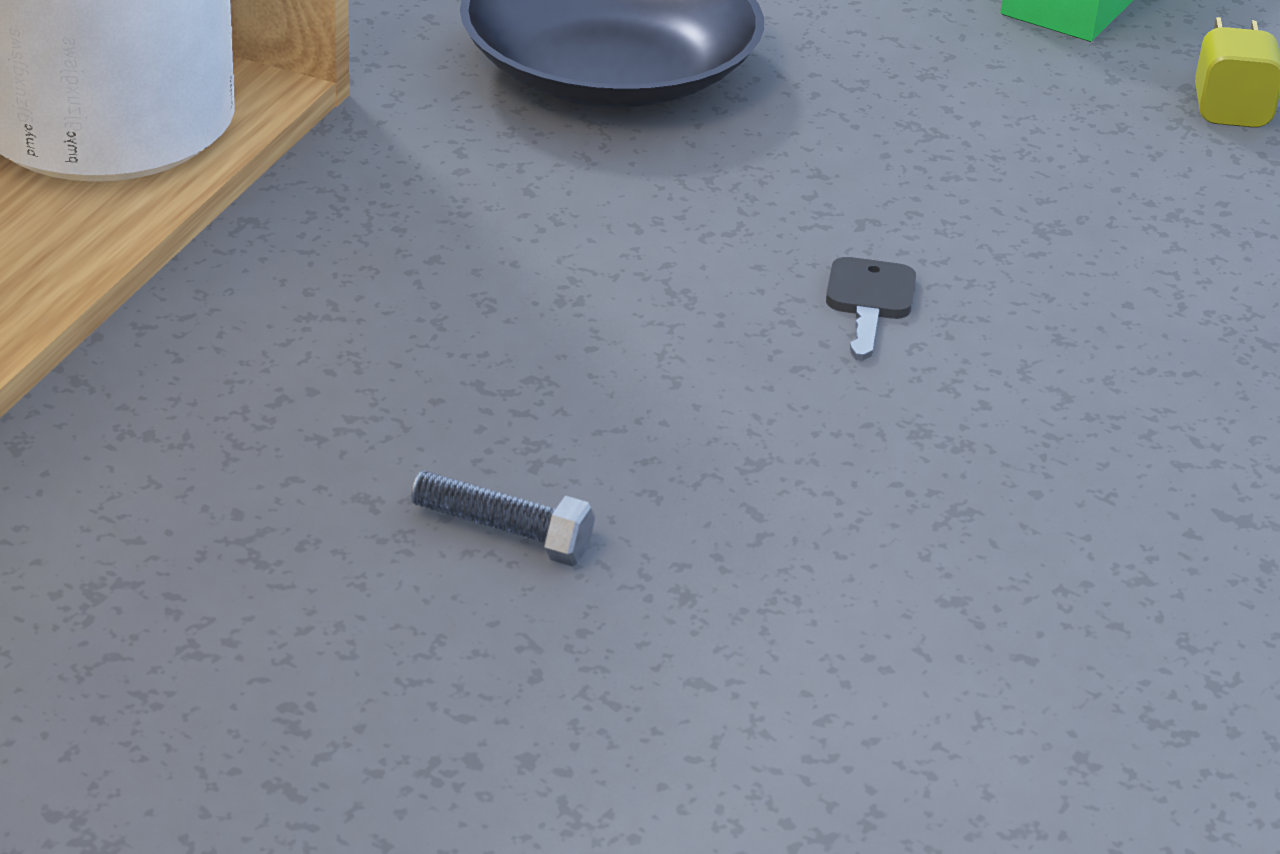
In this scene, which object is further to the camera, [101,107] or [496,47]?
[496,47]

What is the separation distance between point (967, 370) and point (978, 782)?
0.583 ft

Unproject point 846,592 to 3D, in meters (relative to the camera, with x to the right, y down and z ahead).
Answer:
(0.055, 0.044, 0.707)

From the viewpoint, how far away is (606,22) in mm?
951

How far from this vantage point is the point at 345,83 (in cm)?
90.1

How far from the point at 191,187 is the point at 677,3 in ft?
0.685

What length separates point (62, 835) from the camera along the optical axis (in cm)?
62.0

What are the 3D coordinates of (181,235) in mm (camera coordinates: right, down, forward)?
(-142, -59, 821)

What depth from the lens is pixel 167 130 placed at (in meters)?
0.828

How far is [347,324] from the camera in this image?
2.609ft

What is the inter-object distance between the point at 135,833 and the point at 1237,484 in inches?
12.92

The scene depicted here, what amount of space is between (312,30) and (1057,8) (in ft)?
0.903

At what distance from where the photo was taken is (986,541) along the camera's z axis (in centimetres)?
72.8

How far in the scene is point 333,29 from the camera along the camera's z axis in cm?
88.3

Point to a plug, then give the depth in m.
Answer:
[1238, 76], 0.911 m

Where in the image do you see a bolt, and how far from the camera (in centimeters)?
(511, 514), 70.8 centimeters

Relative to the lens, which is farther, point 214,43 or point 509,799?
point 214,43

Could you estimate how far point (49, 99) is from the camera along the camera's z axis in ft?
2.664

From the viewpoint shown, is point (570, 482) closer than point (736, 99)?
Yes
